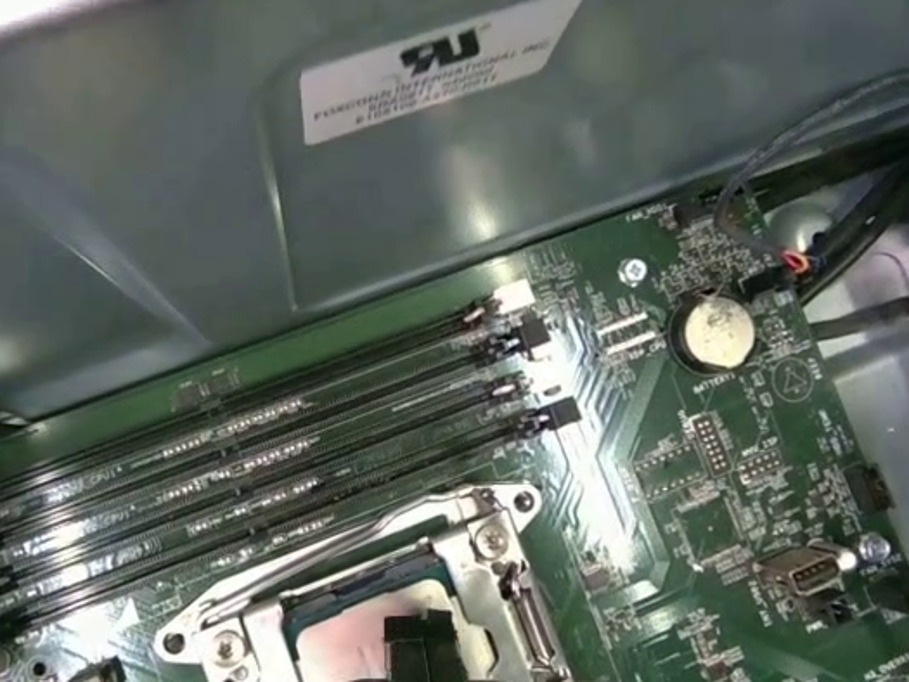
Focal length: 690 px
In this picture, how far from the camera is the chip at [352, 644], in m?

0.165 m

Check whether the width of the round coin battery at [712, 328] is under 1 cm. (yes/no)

no

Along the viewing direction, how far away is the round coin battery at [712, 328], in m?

0.183 m

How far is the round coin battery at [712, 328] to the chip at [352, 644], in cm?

12.5 cm

